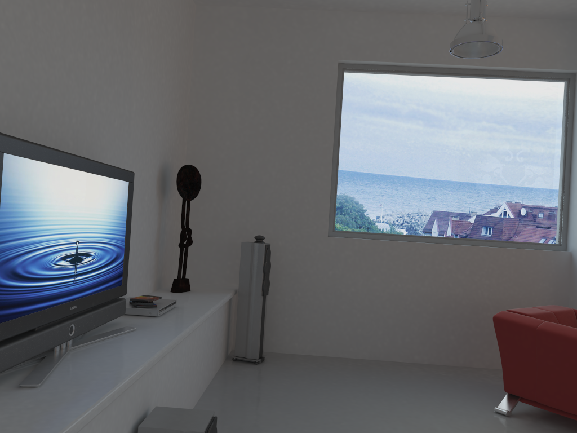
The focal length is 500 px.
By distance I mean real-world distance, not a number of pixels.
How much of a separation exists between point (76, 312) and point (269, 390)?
6.42 ft

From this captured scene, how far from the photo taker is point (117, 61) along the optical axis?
3.29 meters

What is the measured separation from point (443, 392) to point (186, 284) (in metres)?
2.37

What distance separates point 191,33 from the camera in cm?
505

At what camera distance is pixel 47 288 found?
2.12m

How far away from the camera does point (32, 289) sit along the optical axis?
2006mm

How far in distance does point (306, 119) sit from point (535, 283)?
2.80 m

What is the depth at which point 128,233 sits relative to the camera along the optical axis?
3.00m

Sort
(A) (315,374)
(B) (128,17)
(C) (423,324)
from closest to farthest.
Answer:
1. (B) (128,17)
2. (A) (315,374)
3. (C) (423,324)

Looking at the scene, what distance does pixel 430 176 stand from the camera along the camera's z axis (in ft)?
16.9

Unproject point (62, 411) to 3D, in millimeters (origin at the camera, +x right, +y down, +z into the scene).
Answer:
(-739, 640, 1637)

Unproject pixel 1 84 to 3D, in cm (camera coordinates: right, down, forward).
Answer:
(-121, -56, 212)

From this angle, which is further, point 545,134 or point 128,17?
point 545,134

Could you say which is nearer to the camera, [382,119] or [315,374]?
[315,374]

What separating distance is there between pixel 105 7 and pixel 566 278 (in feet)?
15.4

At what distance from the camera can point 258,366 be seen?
14.9 feet

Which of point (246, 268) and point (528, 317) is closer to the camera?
point (528, 317)

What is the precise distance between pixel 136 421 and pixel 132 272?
167 centimetres

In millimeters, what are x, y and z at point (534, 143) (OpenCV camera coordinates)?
(2504, -743, 5088)

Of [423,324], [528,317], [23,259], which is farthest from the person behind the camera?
[423,324]

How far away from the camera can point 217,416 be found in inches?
131

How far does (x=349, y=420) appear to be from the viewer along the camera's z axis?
339 centimetres

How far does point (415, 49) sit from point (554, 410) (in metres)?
3.45
